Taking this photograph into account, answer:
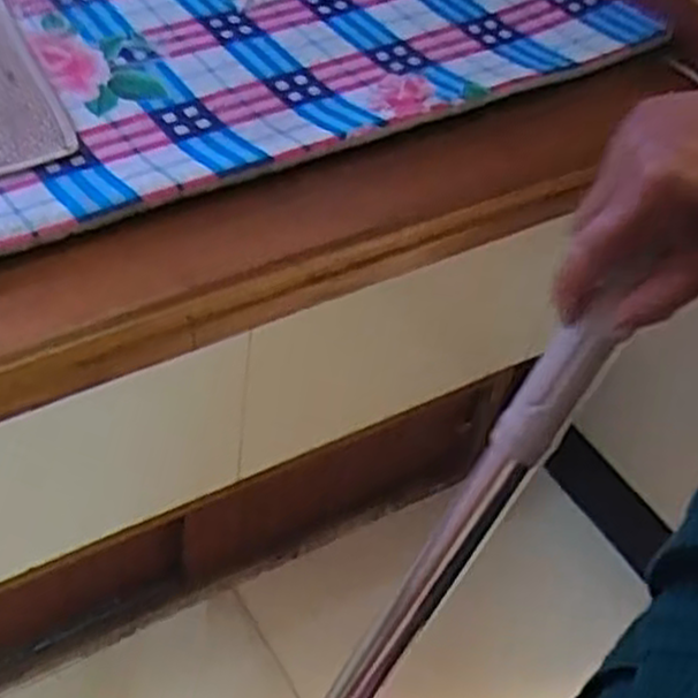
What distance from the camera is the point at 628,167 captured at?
39.3cm

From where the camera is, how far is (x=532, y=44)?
1.094 m

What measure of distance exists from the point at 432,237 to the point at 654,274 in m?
0.498

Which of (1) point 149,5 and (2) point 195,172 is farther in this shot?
(1) point 149,5

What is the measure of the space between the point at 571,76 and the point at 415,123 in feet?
0.732

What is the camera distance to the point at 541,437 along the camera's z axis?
0.448 metres

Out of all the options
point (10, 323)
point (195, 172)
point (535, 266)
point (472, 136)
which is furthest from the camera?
point (535, 266)

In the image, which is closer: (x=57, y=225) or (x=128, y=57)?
(x=57, y=225)

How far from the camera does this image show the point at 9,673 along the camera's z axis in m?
1.171

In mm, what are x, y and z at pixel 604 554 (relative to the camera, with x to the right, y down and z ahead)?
(390, 322, 1442)

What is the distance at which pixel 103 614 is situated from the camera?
1235 millimetres

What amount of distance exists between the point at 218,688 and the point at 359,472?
14.71 inches

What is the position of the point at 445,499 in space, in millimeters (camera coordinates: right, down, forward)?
(151, 247, 1482)

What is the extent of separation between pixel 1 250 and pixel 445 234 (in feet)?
1.370

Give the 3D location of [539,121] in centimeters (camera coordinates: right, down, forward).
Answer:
(19.8, -24.1, 100.0)

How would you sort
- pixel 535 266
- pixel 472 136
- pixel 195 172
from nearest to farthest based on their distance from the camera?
pixel 195 172
pixel 472 136
pixel 535 266

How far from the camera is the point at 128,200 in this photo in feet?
2.605

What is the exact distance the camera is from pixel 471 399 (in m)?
1.372

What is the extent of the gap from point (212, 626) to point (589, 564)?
59.2 centimetres

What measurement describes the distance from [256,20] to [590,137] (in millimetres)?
407

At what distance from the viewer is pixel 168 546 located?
4.126 ft

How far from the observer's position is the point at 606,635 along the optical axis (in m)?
1.419

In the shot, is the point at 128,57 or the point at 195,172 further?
the point at 128,57
